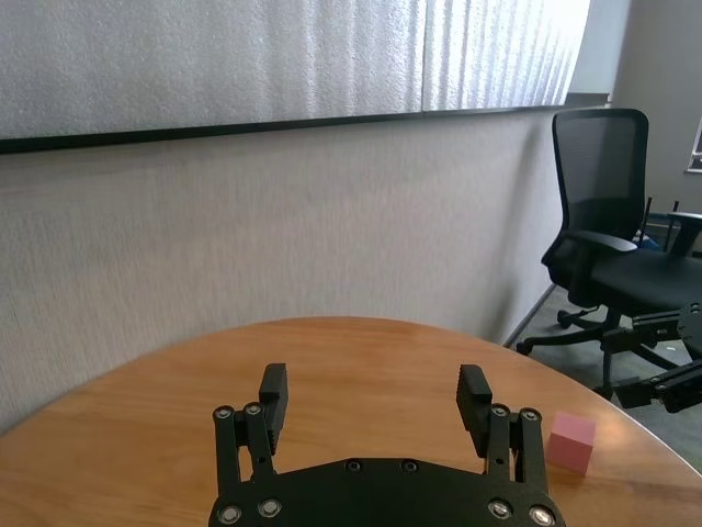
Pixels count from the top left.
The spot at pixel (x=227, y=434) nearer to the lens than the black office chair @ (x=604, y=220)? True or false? True
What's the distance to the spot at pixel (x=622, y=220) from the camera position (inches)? 63.7
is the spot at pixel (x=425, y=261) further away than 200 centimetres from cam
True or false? False
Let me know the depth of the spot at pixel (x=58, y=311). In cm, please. 41.6
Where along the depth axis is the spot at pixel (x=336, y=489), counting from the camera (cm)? 10.2
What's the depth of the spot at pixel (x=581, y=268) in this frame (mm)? 1458
